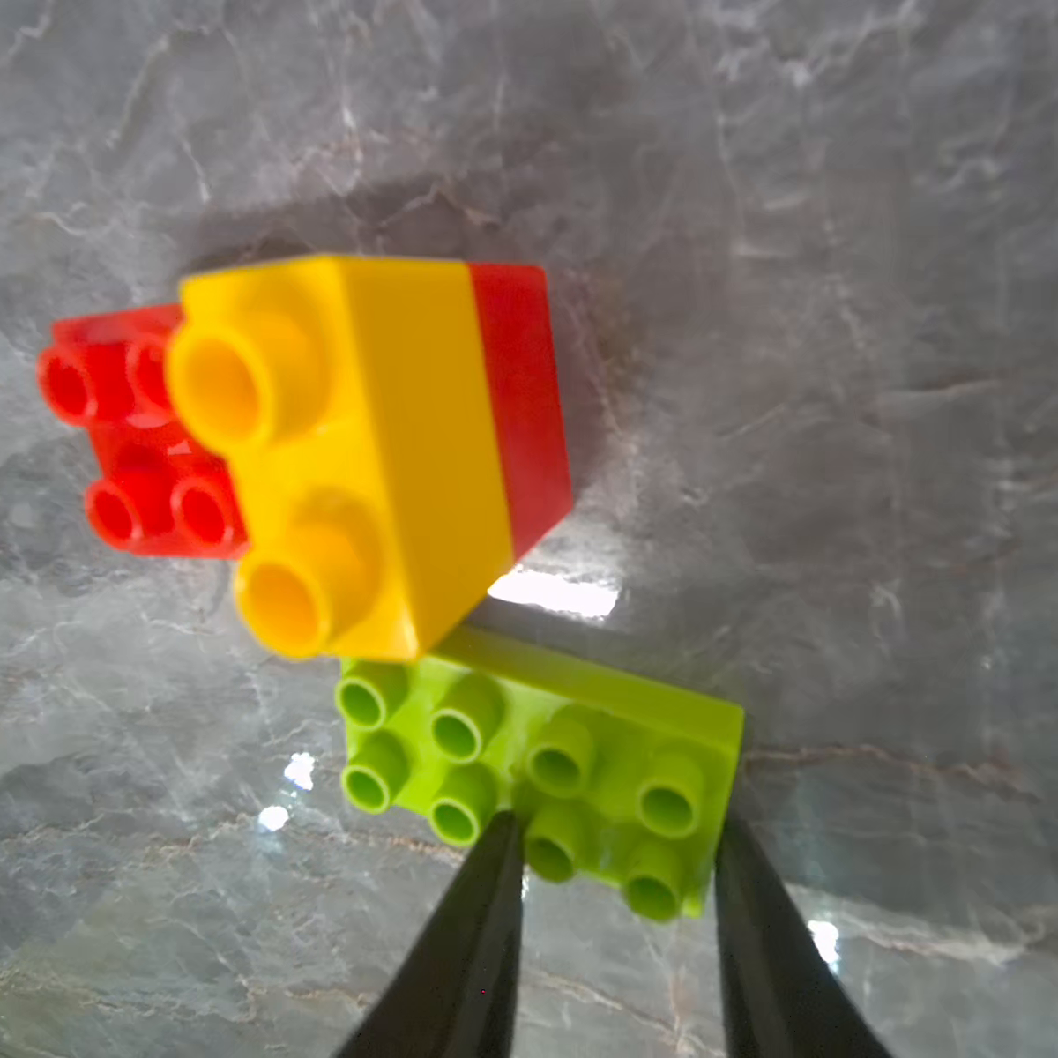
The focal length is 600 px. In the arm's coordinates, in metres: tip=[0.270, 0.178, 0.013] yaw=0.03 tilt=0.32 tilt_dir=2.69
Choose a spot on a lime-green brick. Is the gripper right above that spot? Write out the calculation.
Lime-green brick: pixel (496, 725)
Where the gripper would land: (615, 853)
Error right in the picture ~ -0.017 m
Error up in the picture ~ 0.022 m
Picture right, in the arm's axes = (cos(yaw), sin(yaw)) = (cos(0.03), sin(0.03)) = (1.000, 0.030)
Picture up, in the arm's axes = (-sin(yaw), cos(yaw)) = (-0.030, 1.000)
Move = error right * picture right + error up * picture up = -0.017 * (1.000, 0.030) + 0.022 * (-0.030, 1.000) = (-0.018, 0.021) m
New position = tip + move = (0.270, 0.178) + (-0.018, 0.021) = (0.252, 0.199) m
Length of the move = sqrt((-0.018)**2 + 0.021**2) = 0.028 m
Lined up (within 0.02 m)? 0.028 >= 0.02, so no
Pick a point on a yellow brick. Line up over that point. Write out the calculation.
Yellow brick: pixel (326, 368)
Where the gripper would land: (615, 853)
Error right in the picture ~ -0.013 m
Error up in the picture ~ 0.072 m
Picture right, in the arm's axes = (cos(yaw), sin(yaw)) = (cos(0.03), sin(0.03)) = (1.000, 0.030)
Picture up, in the arm's axes = (-sin(yaw), cos(yaw)) = (-0.030, 1.000)
Move = error right * picture right + error up * picture up = -0.013 * (1.000, 0.030) + 0.072 * (-0.030, 1.000) = (-0.015, 0.072) m
New position = tip + move = (0.270, 0.178) + (-0.015, 0.072) = (0.255, 0.250) m
Length of the move = sqrt((-0.015)**2 + 0.072**2) = 0.074 m
Already lined up (within 0.02 m)? 0.074 >= 0.02, so no
